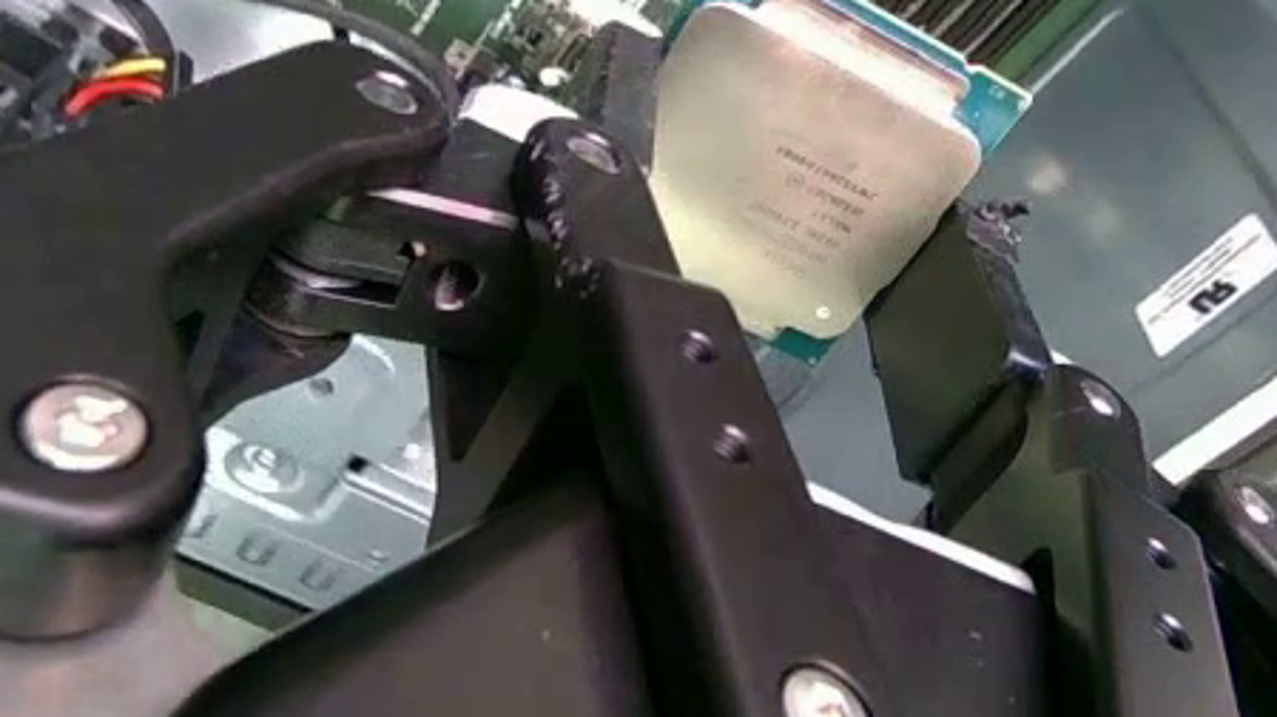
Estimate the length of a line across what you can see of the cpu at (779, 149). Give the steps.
Actual size: about 4.3 cm
Edges: (657, 79), (931, 236)
Size in the image = sqrt((931 - 657)^2 + (236 - 79)^2) = 316 px
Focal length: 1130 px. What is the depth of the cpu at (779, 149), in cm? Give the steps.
Depth = focal length * actual size / size in the image = 1130 * 4.3 / 316 = 15.4 cm
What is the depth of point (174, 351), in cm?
6.9
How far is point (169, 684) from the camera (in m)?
0.06
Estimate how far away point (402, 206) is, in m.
0.10
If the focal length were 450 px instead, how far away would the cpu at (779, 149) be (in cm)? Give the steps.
Depth = focal length * actual size / size in the image = 450 * 4.3 / 316 = 6.1 cm
